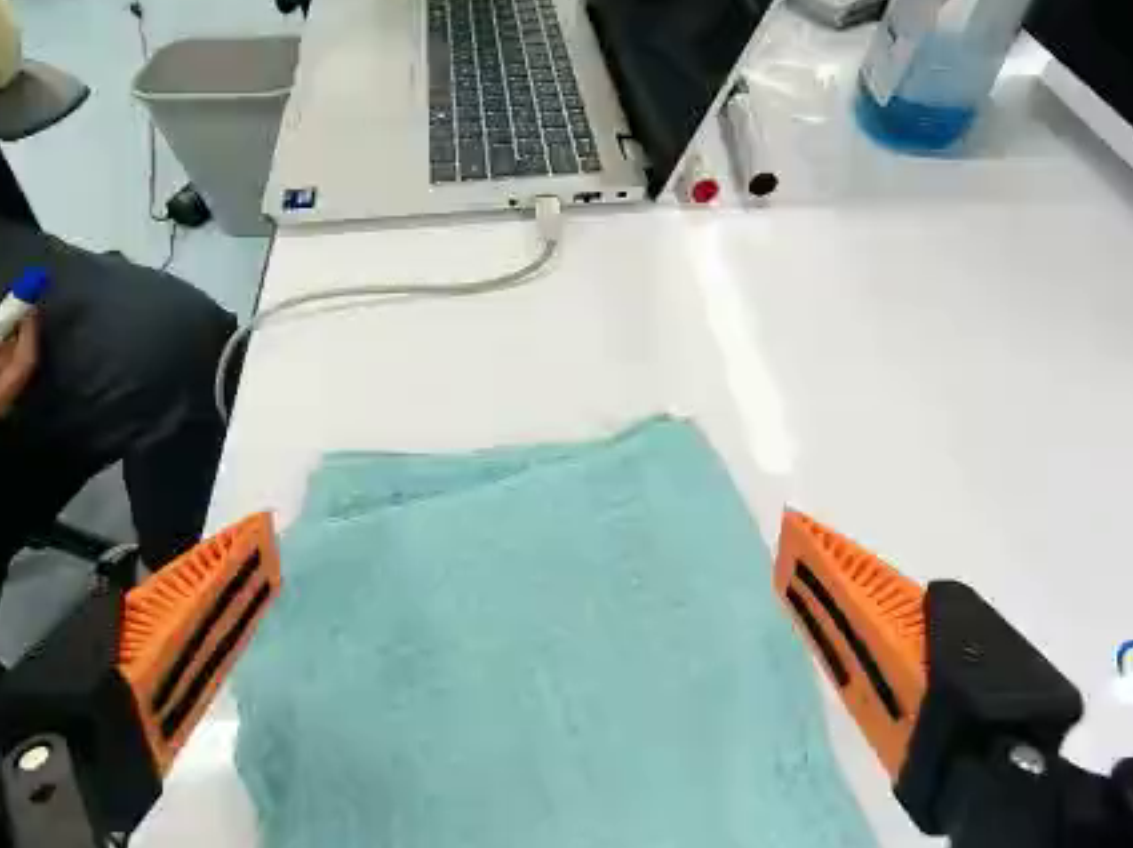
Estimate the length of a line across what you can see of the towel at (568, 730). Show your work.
Actual size ≈ 18.3 cm
Edges: (239, 766), (822, 704)
Size in the image = sqrt((822 - 239)^2 + (766 - 704)^2) = 586 px
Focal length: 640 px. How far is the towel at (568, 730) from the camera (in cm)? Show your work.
Depth = focal length * actual size / size in the image = 640 * 18.3 / 586 = 20.0 cm
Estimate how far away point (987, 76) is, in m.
0.38
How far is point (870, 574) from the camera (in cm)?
14.5
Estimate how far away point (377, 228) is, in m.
0.37
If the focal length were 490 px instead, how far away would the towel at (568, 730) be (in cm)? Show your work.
Depth = focal length * actual size / size in the image = 490 * 18.3 / 586 = 15.3 cm
